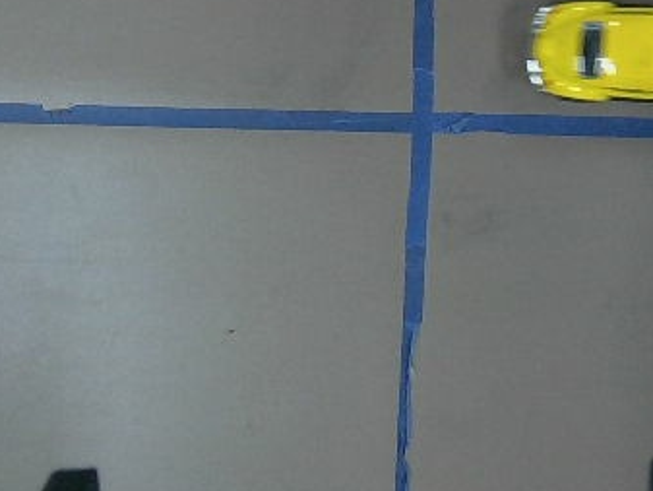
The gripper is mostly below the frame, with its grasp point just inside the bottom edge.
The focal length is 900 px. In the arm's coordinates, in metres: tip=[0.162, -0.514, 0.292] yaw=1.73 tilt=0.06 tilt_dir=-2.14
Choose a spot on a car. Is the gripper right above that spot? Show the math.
Car: at (597, 51)
Spot straight below the gripper: (356, 241)
Gap right in the picture ≈ 0.115 m
Gap up in the picture ≈ 0.092 m
Picture right, in the arm's axes = (cos(yaw), sin(yaw)) = (cos(1.73), sin(1.73)) = (-0.159, 0.987)
Picture up, in the arm's axes = (-sin(yaw), cos(yaw)) = (-0.987, -0.159)
Move = gap right × picture right + gap up × picture up = 0.115 × (-0.159, 0.987) + 0.092 × (-0.987, -0.159) = (-0.109, 0.099) m
Target = tip + move = (0.162, -0.514) + (-0.109, 0.099) = (0.053, -0.415) m
Distance to move = √((-0.109)² + 0.099²) = 0.147 m
Lined up (within 0.02 m)? 0.147 ≥ 0.02, so no
